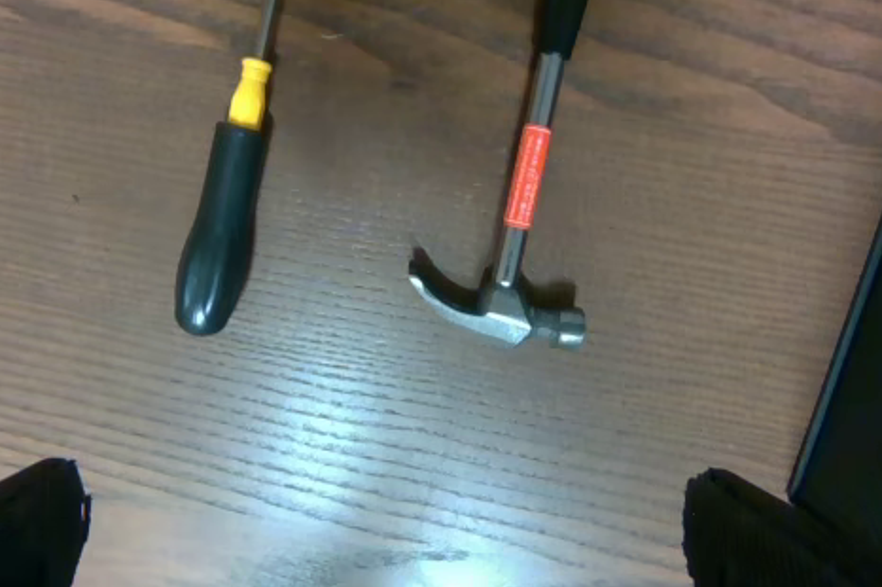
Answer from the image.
[request] Is the screwdriver at (216,258) to the gripper's left or to its right?
[reply] In this image, the screwdriver at (216,258) sits on the gripper's left.
[request] How should I move, left or right, to get my gripper in line with the hammer at (493,309)?
[reply] Measured against the claw, the hammer at (493,309) lies right.
[request] the depth at the screwdriver at (216,258)?
[reply] Along the camera's viewing axis, the screwdriver at (216,258) is 21.7 centimetres out.
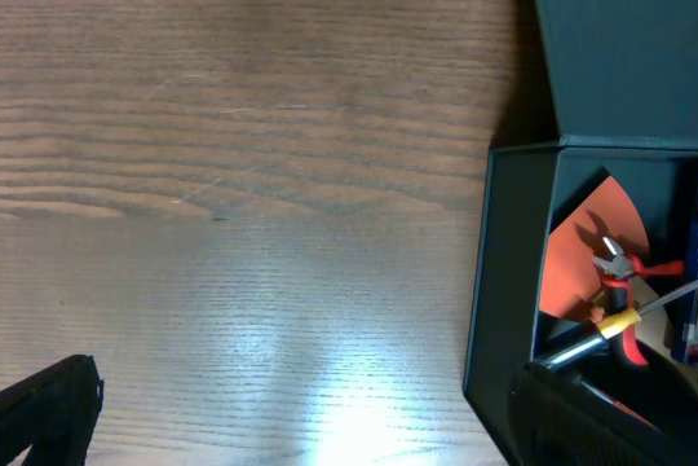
[request] Is the orange sheet at (605,215) to the gripper's left or to its right?
[reply] In this image, the orange sheet at (605,215) sits on the gripper's right.
[request] How should I move, left or right, to get my gripper in line with the pliers at (626,266)?
[reply] Measured against the claw, the pliers at (626,266) lies right.
[request] the depth at the orange sheet at (605,215)?
[reply] Along the camera's viewing axis, the orange sheet at (605,215) is 27.4 centimetres out.
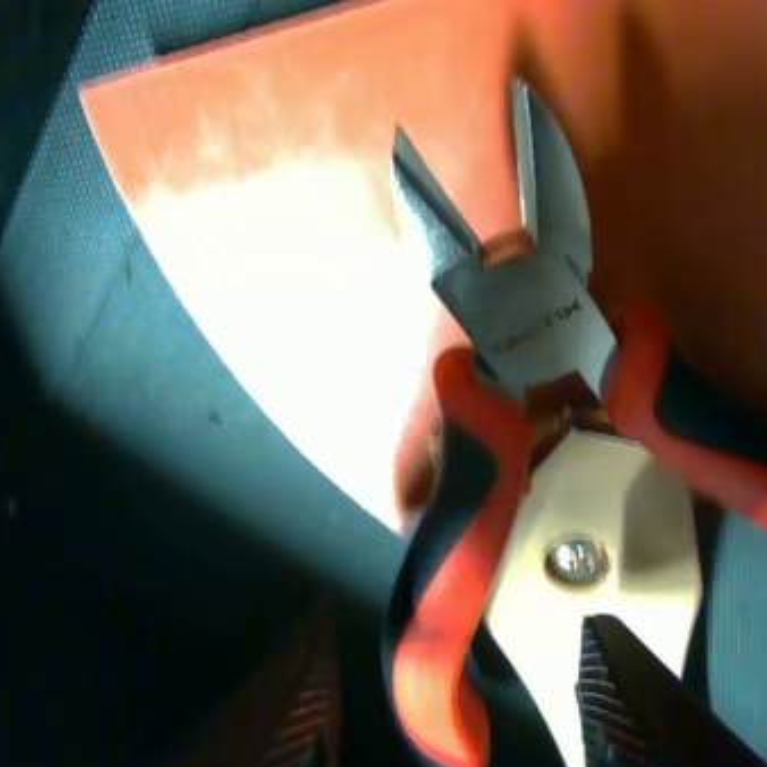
[request] Is the orange sheet at (738,105) to the gripper's left or to its right?
[reply] In this image, the orange sheet at (738,105) sits on the gripper's right.
[request] the depth at the pliers at (511,284)?
[reply] Along the camera's viewing axis, the pliers at (511,284) is 9.0 centimetres out.
